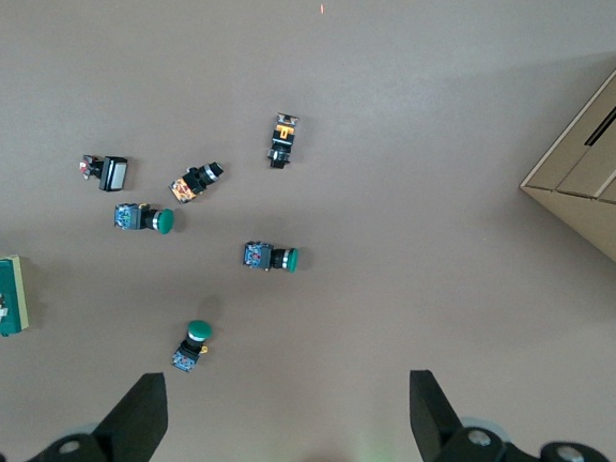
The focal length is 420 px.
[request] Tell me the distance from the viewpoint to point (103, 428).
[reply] I'd say 11.7 cm.
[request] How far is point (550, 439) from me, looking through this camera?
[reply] Close to 69.1 cm.
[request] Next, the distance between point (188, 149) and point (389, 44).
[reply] That's roughly 32.7 cm.
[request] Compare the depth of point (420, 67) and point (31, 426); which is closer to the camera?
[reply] Point (420, 67), I think.
